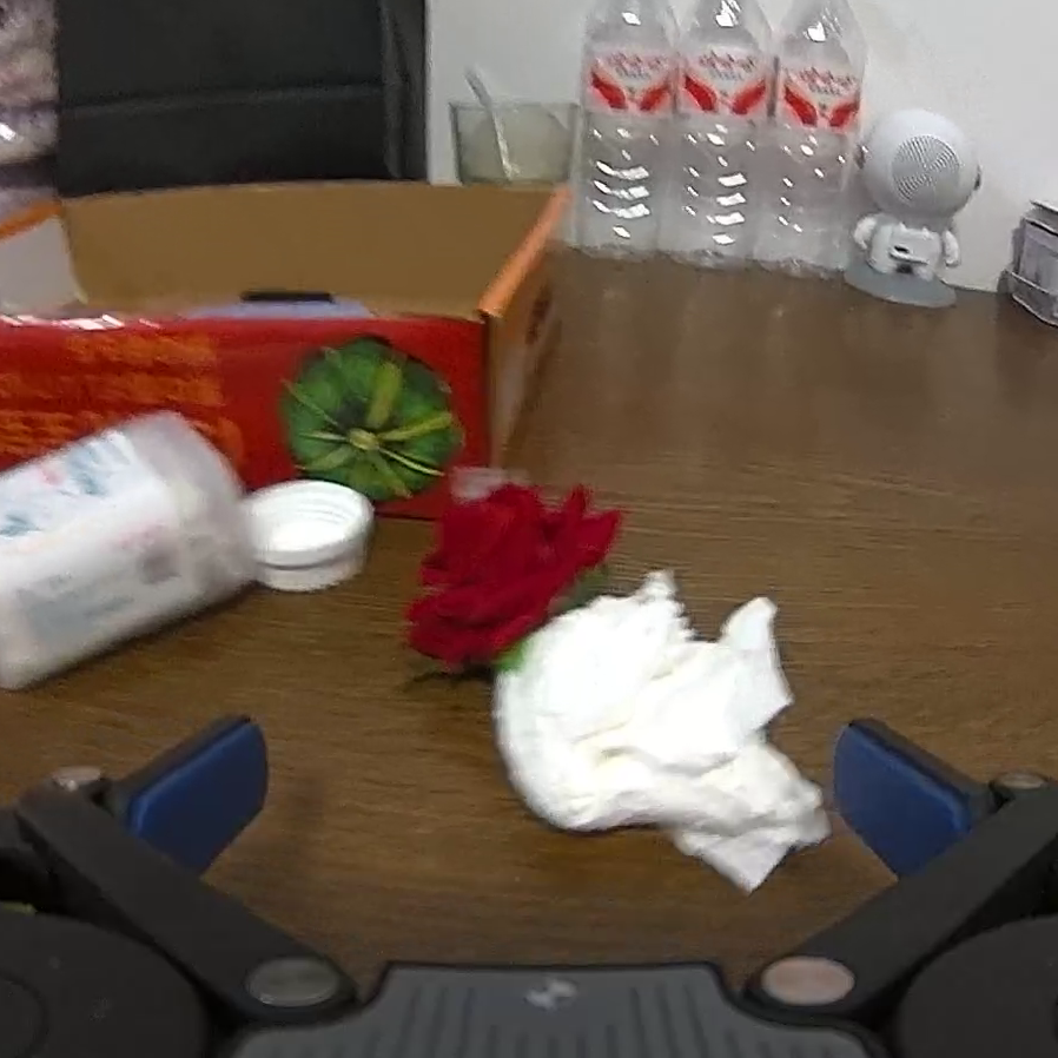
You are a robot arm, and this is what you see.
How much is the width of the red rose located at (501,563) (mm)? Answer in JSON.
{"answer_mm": 48}

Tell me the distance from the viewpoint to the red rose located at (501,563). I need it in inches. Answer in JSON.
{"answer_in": 8}

